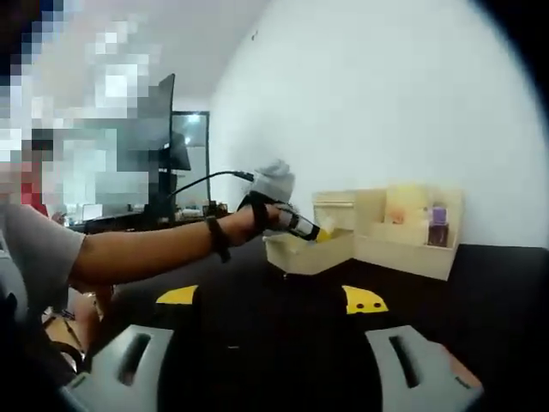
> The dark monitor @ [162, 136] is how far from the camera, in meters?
Its depth is about 0.602 m.
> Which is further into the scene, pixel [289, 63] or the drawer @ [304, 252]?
pixel [289, 63]
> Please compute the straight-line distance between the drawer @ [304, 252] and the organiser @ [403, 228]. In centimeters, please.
21.2 cm or so.
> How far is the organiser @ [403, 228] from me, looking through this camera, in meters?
Somewhere near 0.295 m.
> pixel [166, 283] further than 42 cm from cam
Nope
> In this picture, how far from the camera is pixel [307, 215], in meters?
Its depth is about 0.802 m.
